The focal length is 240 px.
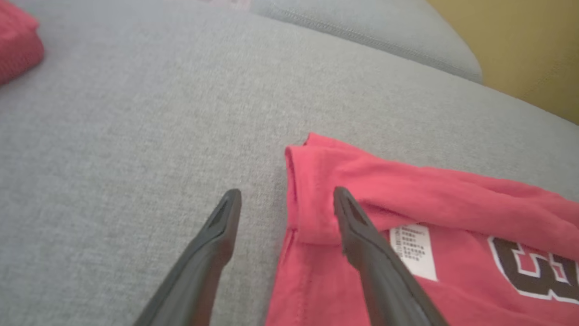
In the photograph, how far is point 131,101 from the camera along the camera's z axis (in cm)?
15.3

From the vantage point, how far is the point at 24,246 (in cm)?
9.2

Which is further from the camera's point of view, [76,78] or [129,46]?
[129,46]

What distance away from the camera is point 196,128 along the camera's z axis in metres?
0.150

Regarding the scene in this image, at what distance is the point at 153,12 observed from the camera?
23.9 cm

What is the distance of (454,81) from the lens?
1.040ft

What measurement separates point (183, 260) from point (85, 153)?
104mm

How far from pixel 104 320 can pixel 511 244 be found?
0.231 meters

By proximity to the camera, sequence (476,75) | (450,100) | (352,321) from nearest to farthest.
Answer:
(352,321), (450,100), (476,75)

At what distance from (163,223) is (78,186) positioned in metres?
0.047

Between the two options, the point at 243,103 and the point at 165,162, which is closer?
the point at 165,162

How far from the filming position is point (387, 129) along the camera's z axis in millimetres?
196

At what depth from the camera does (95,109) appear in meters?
0.142

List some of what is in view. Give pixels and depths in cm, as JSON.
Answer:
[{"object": "grey cushion", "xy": [123, 112], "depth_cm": 14.5}, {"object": "white label", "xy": [413, 251], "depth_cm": 12.8}, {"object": "garment", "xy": [411, 198], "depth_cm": 12.6}]

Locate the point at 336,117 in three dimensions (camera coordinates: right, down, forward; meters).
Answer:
(0.037, -0.036, 0.190)

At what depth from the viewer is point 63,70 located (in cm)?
15.8

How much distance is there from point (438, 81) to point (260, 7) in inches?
14.54

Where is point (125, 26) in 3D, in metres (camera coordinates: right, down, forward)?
(-0.149, -0.124, 0.209)
